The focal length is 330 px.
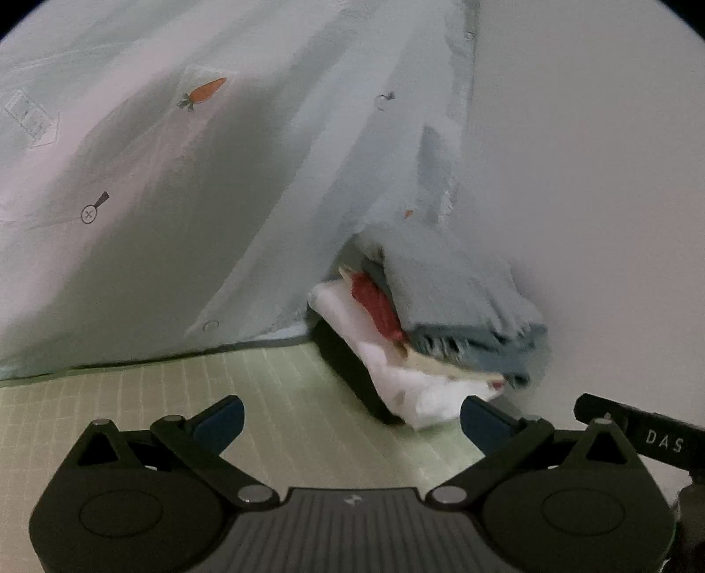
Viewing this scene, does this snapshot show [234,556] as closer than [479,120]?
Yes

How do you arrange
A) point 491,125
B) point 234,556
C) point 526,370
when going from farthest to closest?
point 491,125
point 526,370
point 234,556

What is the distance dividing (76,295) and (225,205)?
238 millimetres

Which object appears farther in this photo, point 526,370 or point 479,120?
point 479,120

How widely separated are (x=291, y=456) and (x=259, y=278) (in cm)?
25.0

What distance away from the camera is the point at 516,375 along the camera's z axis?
0.379m

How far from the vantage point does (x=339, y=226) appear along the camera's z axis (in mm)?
488

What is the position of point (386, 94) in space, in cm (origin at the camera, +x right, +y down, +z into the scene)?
(5.1, -35.0, 41.7)

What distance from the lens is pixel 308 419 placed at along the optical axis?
42.9 centimetres

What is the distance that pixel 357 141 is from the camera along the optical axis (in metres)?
0.432

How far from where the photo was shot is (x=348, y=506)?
0.185 ft

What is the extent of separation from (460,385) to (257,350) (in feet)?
1.139

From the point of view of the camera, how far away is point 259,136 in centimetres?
35.2

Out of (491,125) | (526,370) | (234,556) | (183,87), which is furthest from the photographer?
(491,125)

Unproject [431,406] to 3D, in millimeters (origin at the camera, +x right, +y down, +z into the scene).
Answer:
(86, 97, 344)

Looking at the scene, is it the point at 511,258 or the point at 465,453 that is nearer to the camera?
the point at 465,453

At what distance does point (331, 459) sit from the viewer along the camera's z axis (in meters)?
0.374

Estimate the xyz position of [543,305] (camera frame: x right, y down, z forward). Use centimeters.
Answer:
(29.4, -2.1, 44.4)

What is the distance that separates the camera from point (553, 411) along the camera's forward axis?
433 millimetres

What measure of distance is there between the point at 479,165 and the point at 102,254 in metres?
0.609

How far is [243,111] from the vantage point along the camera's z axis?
0.322 metres

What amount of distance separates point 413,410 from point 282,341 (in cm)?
29.1

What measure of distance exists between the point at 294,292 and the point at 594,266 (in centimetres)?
45.8
